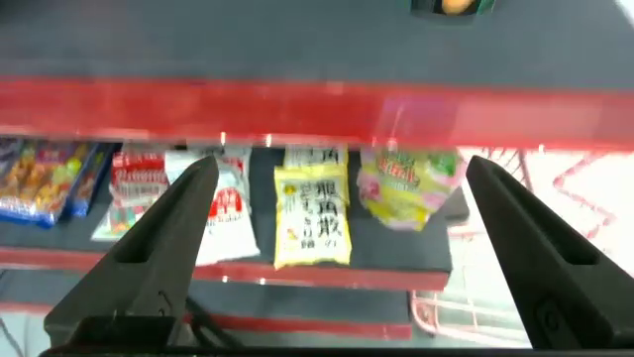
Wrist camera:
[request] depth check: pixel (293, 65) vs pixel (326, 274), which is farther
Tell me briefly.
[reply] Pixel (326, 274) is farther.
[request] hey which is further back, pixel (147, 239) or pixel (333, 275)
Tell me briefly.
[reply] Pixel (333, 275) is farther.
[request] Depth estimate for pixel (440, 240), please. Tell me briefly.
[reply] 59.9 centimeters from the camera.
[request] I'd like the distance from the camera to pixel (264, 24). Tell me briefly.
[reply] 23.7 centimeters.
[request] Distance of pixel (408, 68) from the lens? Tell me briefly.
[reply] Looks like 21.3 centimeters.
